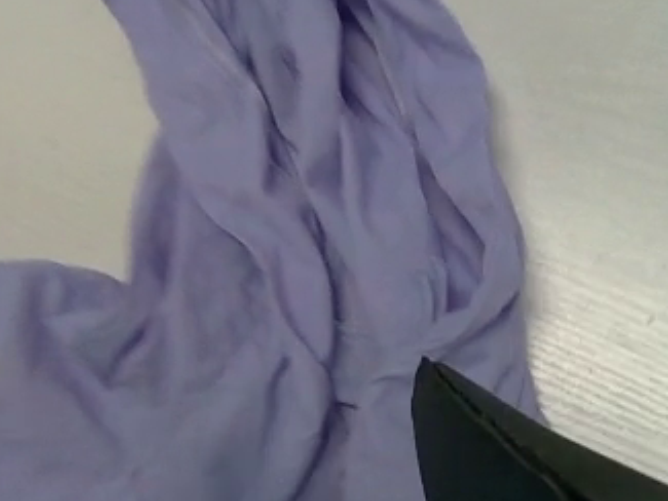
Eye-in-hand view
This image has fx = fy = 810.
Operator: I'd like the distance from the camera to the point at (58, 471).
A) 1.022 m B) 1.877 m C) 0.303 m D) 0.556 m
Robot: C) 0.303 m
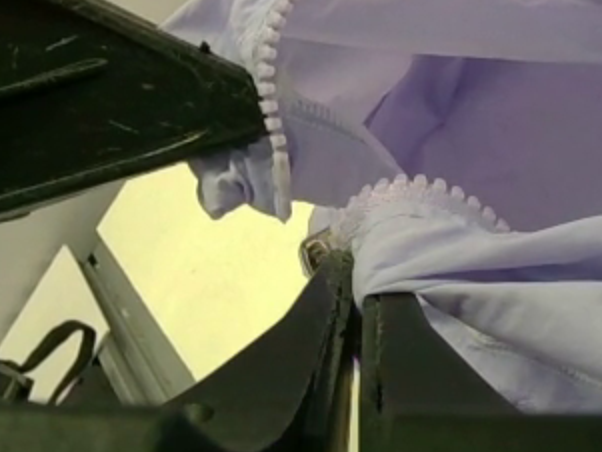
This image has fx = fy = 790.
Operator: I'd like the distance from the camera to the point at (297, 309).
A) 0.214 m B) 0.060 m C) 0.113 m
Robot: C) 0.113 m
